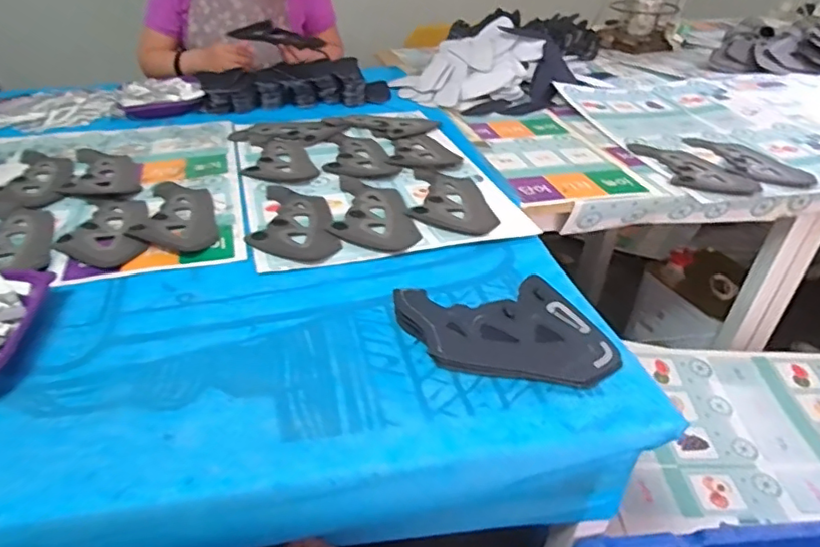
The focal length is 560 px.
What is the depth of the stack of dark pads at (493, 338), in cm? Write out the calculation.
Endpoints: (397, 320), (619, 350)
Real size ≈ 23.3 cm
Size in the image = sqrt((619 - 397)^2 + (350 - 320)^2) = 224 px
Distance from the camera = focal length * real size / size in the image = 560 * 23.3 / 224 = 58.2 cm
